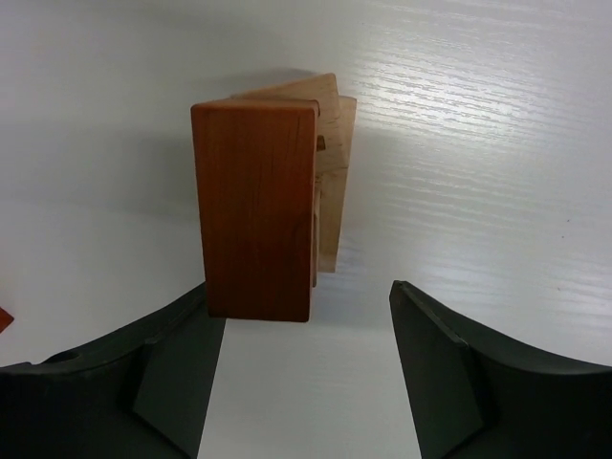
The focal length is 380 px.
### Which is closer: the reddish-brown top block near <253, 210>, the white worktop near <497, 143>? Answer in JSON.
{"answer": "reddish-brown top block"}

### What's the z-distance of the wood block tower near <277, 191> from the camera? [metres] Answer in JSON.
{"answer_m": 0.095}

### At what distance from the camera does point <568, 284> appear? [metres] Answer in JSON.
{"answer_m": 0.183}

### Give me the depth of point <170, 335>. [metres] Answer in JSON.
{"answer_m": 0.090}

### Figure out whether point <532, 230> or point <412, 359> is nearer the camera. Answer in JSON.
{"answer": "point <412, 359>"}

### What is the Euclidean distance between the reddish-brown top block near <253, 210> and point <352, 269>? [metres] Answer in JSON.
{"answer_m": 0.095}

